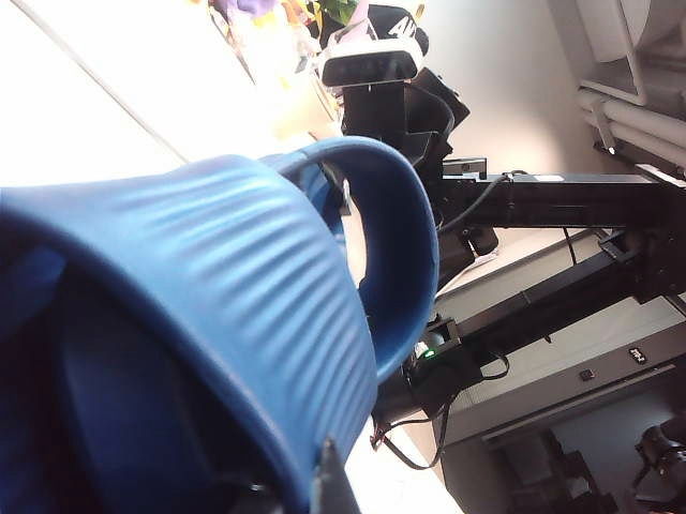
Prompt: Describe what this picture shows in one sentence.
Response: A blue ribbed cup with a handle fills the left of a tilted close-up view, with black robotic equipment, a white camera-like device and a pale room behind it.

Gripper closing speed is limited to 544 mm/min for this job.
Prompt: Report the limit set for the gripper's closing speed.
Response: The gripper's closing speed is limited to 544 mm/min.

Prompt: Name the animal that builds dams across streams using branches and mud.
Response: The beaver

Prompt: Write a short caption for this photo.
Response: Blue ribbed cup near robot equipment

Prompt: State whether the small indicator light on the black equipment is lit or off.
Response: The small indicator light is lit.

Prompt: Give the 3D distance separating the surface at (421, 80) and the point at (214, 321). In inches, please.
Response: 16.1

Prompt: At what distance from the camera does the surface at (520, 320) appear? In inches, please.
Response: 21.7

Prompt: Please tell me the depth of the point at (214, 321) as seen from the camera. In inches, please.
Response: 3.0

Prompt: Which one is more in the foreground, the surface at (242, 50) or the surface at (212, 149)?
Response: surface at (212, 149)

